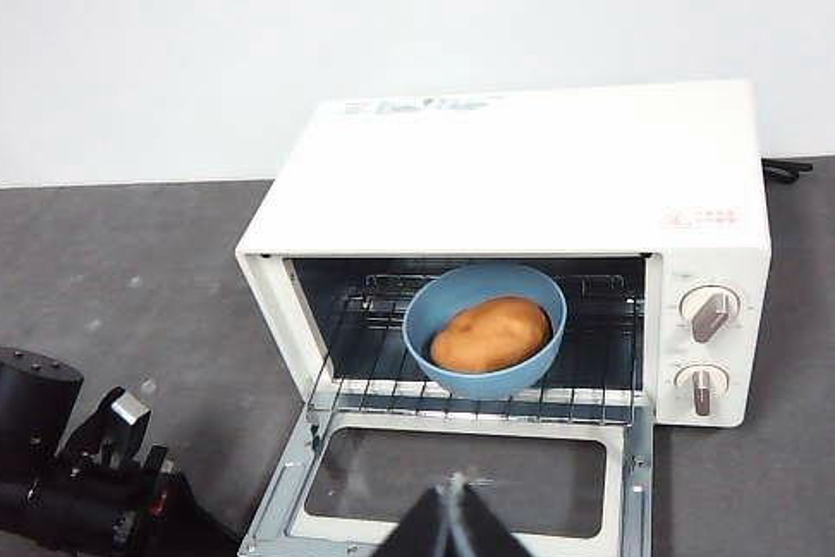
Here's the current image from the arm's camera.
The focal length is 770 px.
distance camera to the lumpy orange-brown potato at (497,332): 551 mm
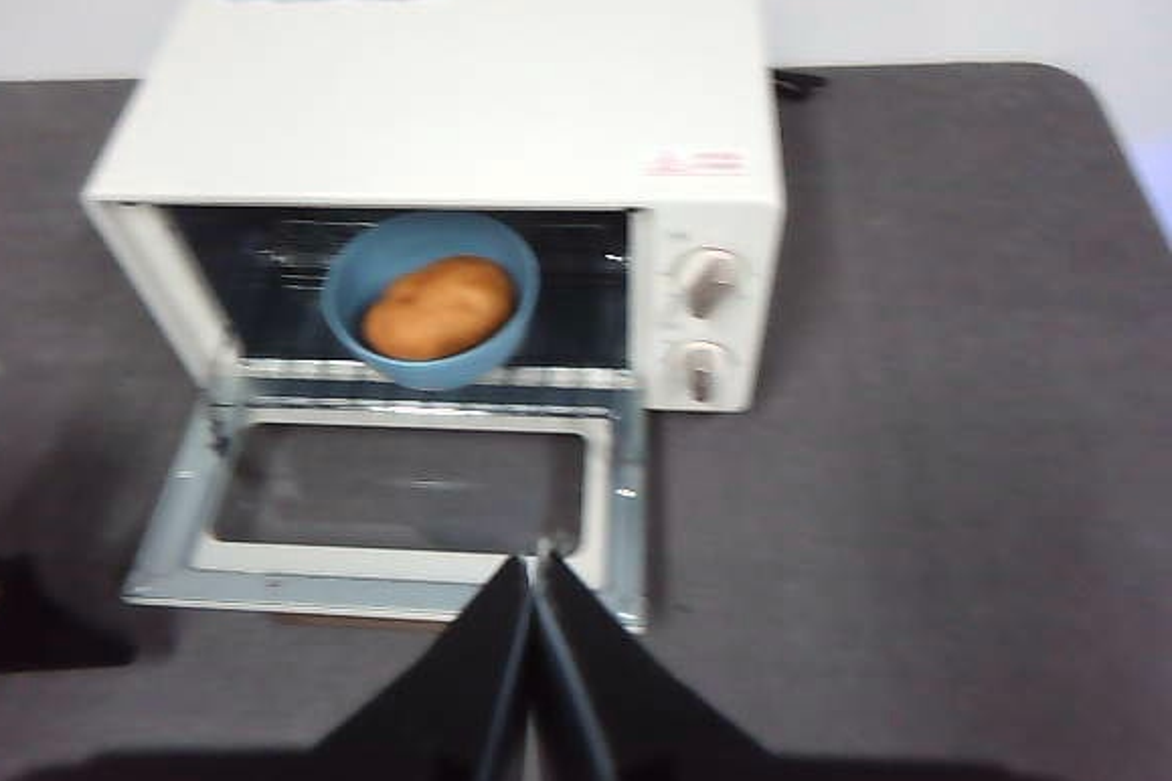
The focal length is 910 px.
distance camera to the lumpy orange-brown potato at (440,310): 509 mm
